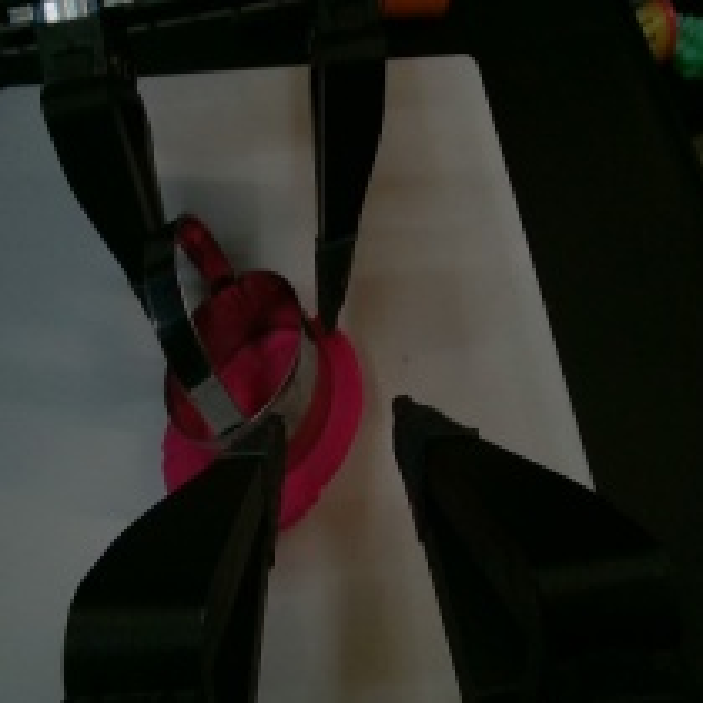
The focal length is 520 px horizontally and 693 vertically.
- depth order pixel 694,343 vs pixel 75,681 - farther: pixel 694,343
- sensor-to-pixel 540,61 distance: 28.0 centimetres
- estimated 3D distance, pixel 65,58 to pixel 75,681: 11.9 centimetres
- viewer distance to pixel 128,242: 15.5 centimetres
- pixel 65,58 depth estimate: 13.4 centimetres
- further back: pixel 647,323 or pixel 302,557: pixel 647,323
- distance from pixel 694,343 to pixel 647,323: 2.0 centimetres
